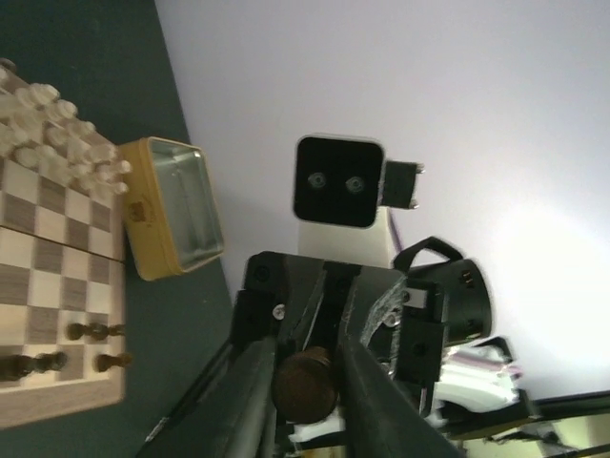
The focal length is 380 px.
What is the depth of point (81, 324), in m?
0.329
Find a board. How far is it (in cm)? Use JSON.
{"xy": [62, 271], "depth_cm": 33.2}
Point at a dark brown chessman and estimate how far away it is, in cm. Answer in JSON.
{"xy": [105, 362], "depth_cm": 34.9}
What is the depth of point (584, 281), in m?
0.718
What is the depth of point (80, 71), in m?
0.451
